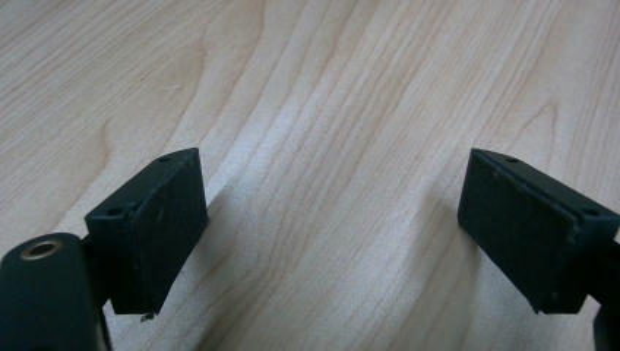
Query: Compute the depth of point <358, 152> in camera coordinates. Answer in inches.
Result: That's 4.3 in.
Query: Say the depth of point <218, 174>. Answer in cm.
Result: It's about 10.5 cm away.
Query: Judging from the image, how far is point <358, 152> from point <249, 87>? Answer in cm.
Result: Just about 4.9 cm.
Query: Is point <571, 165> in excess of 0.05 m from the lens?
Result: Yes.
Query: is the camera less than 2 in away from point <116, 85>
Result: No.
